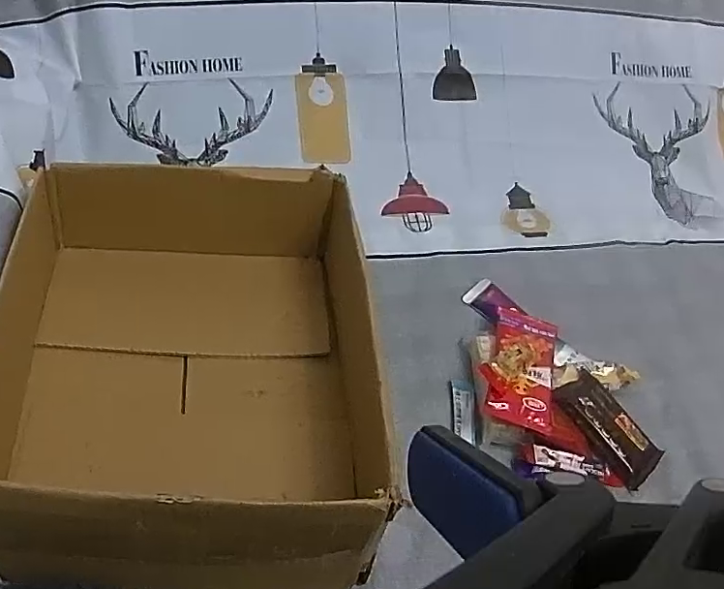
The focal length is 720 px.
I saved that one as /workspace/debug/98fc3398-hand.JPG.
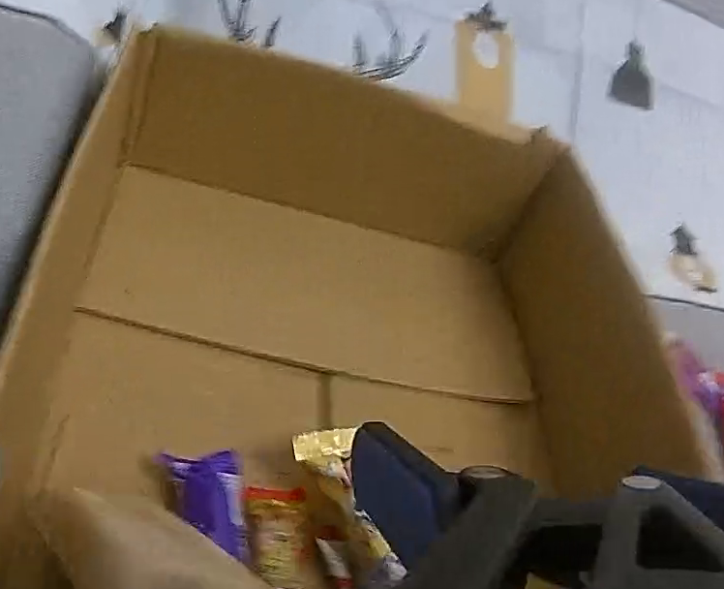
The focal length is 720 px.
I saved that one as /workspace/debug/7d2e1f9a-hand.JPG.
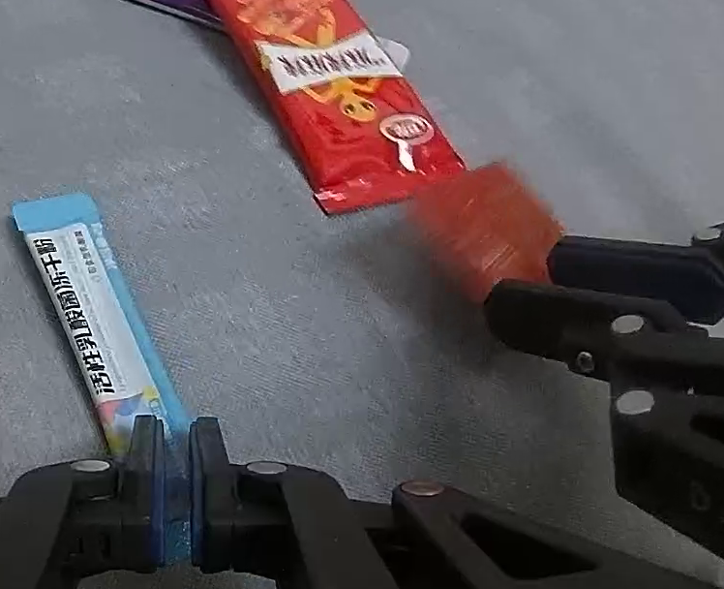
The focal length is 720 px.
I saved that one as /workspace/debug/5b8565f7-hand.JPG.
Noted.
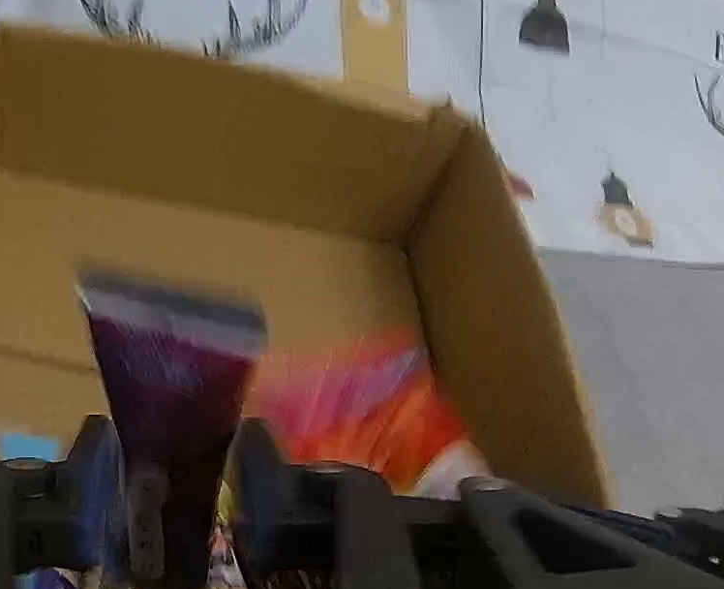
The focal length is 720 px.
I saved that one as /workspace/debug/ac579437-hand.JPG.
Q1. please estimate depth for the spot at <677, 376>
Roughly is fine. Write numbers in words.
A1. Five hundred three millimetres

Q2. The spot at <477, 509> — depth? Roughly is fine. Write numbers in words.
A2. Ninety-six millimetres

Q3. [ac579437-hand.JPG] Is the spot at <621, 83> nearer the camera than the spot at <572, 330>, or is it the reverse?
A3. The spot at <572, 330>

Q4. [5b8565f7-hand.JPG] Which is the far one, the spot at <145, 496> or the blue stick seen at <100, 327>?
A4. The blue stick seen at <100, 327>

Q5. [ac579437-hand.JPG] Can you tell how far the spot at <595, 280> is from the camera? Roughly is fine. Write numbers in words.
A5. Five hundred fifty-one millimetres

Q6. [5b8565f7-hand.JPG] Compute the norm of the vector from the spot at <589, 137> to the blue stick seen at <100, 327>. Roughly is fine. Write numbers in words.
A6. Two hundred twenty-four millimetres

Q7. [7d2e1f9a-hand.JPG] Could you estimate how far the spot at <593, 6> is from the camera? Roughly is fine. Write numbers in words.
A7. Six hundred thirty-four millimetres

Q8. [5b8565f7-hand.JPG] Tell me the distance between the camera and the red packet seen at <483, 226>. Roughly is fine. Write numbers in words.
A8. Two hundred ten millimetres

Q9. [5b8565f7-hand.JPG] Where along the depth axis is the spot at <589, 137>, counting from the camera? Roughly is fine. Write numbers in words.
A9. Three hundred one millimetres

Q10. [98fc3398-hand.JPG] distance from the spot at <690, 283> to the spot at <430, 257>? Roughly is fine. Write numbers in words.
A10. Three hundred twenty-nine millimetres

